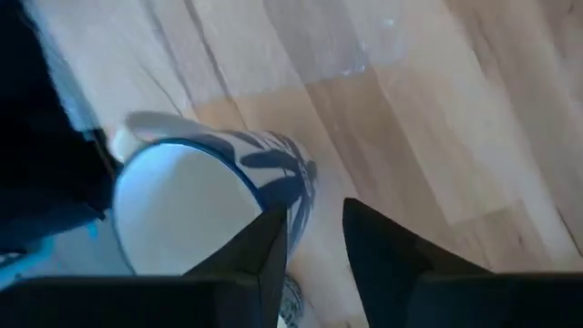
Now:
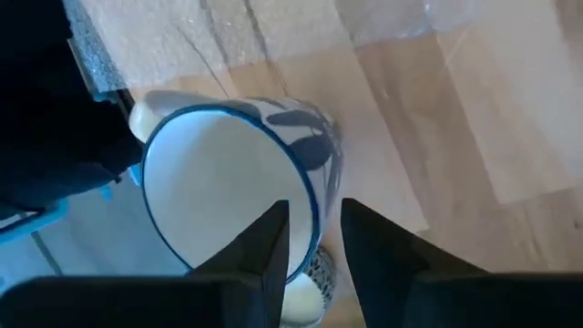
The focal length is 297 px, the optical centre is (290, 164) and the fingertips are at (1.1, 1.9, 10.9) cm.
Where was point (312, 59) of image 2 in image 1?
[267, 95]
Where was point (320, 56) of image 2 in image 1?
[274, 92]
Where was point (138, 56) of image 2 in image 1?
[111, 97]
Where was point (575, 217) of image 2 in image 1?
[518, 233]
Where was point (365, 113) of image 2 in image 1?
[319, 145]
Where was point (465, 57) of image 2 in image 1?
[401, 90]
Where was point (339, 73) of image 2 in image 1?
[292, 108]
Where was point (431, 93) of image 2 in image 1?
[376, 124]
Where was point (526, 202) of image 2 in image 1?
[472, 222]
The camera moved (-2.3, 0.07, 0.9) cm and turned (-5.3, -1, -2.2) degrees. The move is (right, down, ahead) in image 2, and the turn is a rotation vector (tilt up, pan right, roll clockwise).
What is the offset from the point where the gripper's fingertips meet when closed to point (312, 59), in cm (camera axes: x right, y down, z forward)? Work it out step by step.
Same point in image 1: (267, 95)
Lens distortion: small
Without the rotation = (267, 95) rotated by (5.3, 1, 2.2) degrees = (275, 65)
Shift in x = 275 − 312 = -37 px
Pixels from centre = 275 − 290 = -15 px
Depth = (focal length × move right − pixels from centre × move ahead) / shift = (297 × (-2.3) − (-15) × 0.9) / (-37) = (-683.1 − (-13.5)) / (-37) = -669.6 / (-37) = 18.1 cm
Right of the camera = (x − centre x) × depth / focal length = (312 − 290) × 18.1 / 297 = 1.3 cm
Down from the camera = (y − centre y) × depth / focal length = (59 − 164) × 18.1 / 297 = -6.4 cm
From the fingertips = (right, down, depth) − fingertips = (1.3, -6.4, 18.1) − (1.1, 1.9, 10.9) = (0.2, -8.3, 7.2) cm
Between the fingers? no
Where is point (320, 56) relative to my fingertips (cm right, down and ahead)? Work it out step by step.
Same point in image 1: (274, 92)
Lens distortion: small
Without the rotation = (274, 92) rotated by (5.3, 1, 2.2) degrees = (282, 62)
Shift in x = 282 − 320 = -38 px
Pixels from centre = 282 − 290 = -8 px
Depth = (focal length × move right − pixels from centre × move ahead) / shift = (297 × (-2.3) − (-8) × 0.9) / (-38) = (-683.1 − (-7.2)) / (-38) = -675.9 / (-38) = 17.8 cm
Right of the camera = (x − centre x) × depth / focal length = (320 − 290) × 17.8 / 297 = 1.8 cm
Down from the camera = (y − centre y) × depth / focal length = (56 − 164) × 17.8 / 297 = -6.5 cm
From the fingertips = (right, down, depth) − fingertips = (1.8, -6.5, 17.8) − (1.1, 1.9, 10.9) = (0.7, -8.4, 6.9) cm
Between the fingers? no
